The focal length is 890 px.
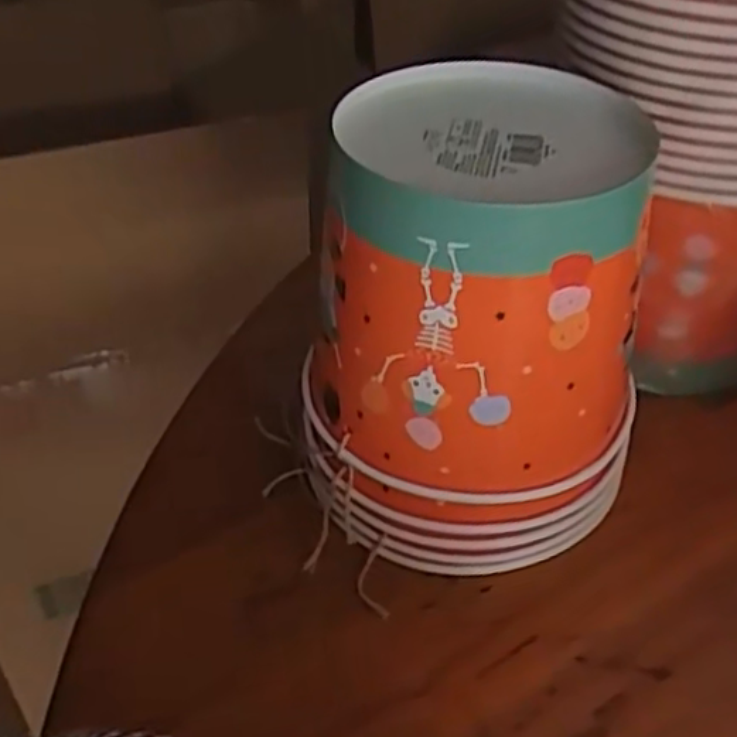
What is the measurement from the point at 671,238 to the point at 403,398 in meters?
0.169

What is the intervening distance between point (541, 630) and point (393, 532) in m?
0.078

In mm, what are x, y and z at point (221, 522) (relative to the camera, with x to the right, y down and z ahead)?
(-73, 76, 438)

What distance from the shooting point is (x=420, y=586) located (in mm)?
409

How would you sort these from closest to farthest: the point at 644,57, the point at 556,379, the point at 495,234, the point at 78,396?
the point at 495,234 → the point at 556,379 → the point at 644,57 → the point at 78,396

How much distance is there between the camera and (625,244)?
0.335 metres

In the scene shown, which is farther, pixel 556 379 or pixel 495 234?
pixel 556 379

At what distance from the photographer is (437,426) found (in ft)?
1.196

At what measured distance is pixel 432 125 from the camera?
366 mm

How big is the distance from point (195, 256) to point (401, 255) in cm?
43.5

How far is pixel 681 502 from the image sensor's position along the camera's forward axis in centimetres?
44.4

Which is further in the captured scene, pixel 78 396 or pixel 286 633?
pixel 78 396

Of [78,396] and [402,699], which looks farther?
[78,396]

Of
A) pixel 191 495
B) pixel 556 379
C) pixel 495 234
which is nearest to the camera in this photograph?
pixel 495 234

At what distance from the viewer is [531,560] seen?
1.354 feet

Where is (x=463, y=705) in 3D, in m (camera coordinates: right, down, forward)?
(0.039, 0.138, 0.363)

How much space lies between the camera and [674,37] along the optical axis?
0.378 m

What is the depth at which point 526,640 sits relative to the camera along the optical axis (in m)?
0.386

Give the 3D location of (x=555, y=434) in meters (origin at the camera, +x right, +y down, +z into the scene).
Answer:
(0.078, 0.028, 0.369)

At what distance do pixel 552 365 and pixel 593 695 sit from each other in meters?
0.139

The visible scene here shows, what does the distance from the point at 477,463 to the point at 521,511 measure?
0.035 m

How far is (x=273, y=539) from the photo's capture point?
1.399 ft

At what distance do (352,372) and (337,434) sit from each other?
0.126 feet
